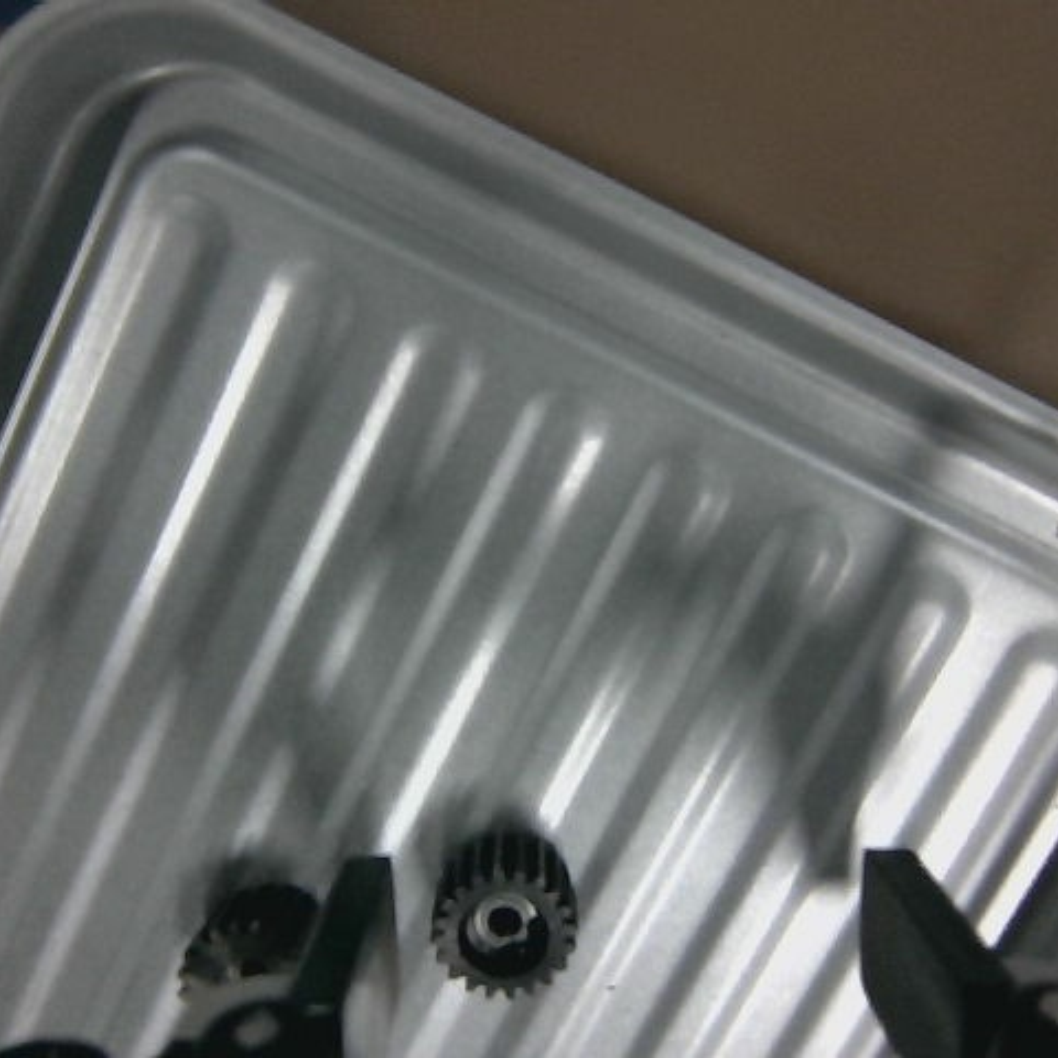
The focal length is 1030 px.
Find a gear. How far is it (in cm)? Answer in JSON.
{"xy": [503, 913], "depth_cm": 16.0}
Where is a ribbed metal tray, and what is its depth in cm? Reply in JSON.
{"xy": [336, 483], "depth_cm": 15.6}
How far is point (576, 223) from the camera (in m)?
0.149
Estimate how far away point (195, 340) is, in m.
0.153
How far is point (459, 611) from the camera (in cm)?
15.8
